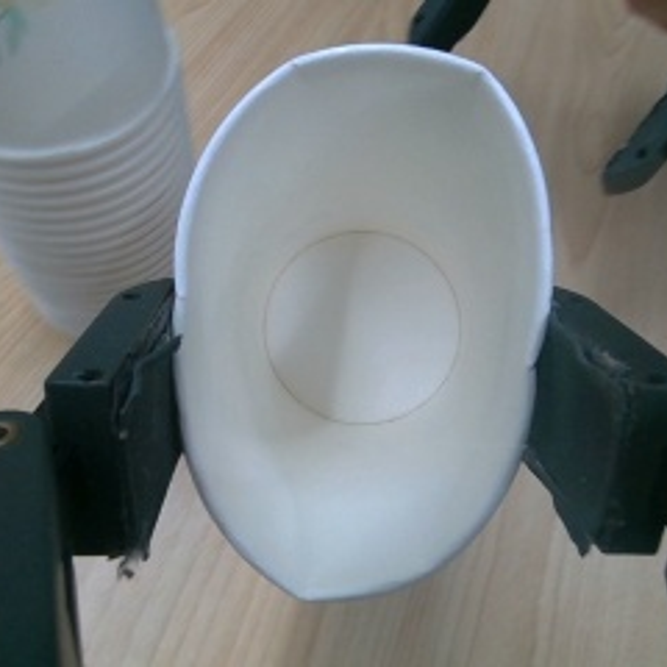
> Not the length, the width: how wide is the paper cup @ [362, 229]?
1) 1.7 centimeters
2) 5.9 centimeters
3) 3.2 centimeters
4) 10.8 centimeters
2
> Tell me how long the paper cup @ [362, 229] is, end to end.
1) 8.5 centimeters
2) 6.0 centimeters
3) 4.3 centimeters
1
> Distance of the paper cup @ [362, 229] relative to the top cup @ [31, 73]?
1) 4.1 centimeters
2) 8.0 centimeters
2
